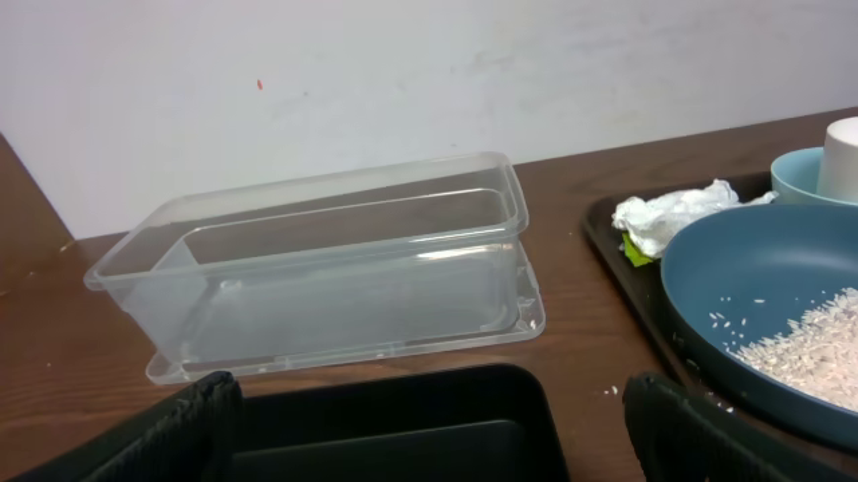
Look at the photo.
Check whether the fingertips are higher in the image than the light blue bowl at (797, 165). No.
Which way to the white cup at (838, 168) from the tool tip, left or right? That's right.
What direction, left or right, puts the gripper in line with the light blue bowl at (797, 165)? Hmm, right.
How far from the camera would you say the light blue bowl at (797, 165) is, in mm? Roughly 383 millimetres from the viewpoint.
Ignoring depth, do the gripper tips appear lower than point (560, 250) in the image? Yes.
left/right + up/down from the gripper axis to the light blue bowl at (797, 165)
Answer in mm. The gripper should go 325 millimetres to the right and 35 millimetres down.
